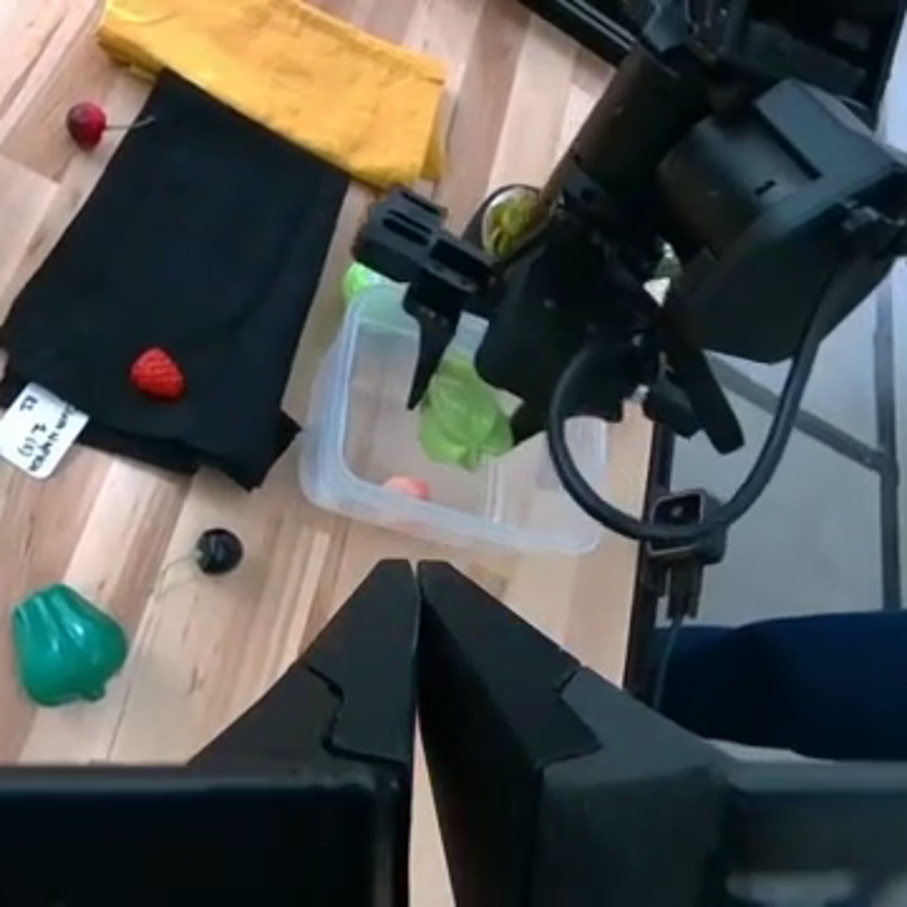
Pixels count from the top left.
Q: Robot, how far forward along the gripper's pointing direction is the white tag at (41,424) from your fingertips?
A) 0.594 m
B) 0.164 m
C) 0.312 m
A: C
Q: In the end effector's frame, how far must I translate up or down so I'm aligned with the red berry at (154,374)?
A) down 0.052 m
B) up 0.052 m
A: A
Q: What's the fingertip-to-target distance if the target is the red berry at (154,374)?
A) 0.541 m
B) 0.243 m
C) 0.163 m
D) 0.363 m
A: D
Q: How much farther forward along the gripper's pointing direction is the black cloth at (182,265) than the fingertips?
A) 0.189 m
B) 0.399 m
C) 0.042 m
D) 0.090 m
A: B
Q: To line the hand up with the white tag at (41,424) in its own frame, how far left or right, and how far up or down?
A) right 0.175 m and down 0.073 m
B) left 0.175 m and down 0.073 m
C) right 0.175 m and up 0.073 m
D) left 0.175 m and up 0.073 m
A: B
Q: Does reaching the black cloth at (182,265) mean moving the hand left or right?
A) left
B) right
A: A
